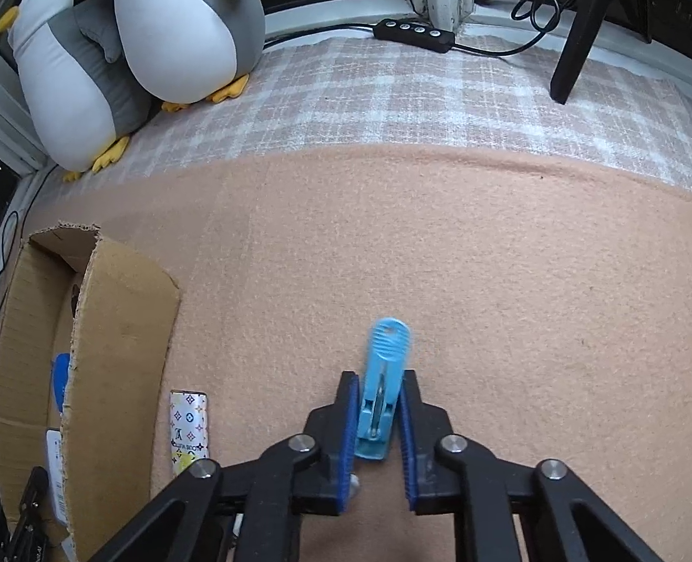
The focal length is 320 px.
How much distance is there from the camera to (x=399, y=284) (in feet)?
0.457

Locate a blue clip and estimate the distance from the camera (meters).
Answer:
[383, 380], 0.113 meters

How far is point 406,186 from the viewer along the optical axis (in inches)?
6.15

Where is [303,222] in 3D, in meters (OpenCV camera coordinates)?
(-0.022, -0.030, 0.164)

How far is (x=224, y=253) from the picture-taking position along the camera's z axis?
0.171 metres

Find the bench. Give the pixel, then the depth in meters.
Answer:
[533, 274], 0.125 meters

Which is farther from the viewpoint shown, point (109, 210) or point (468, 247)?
point (109, 210)

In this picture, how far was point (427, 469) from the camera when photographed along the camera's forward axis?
2.67 inches

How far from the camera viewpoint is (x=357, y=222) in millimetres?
156

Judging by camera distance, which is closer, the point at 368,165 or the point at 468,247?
the point at 468,247

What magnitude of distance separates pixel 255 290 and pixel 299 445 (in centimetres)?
9.5

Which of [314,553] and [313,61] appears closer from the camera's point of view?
[314,553]

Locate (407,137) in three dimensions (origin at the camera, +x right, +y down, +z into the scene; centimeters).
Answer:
(3.4, -8.2, 17.1)

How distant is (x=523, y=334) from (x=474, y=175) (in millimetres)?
83

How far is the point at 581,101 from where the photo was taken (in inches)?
6.10

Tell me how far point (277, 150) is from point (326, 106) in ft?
0.149

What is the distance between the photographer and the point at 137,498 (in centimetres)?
11.8

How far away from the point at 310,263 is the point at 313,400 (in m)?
0.063

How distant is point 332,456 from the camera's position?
0.074 metres
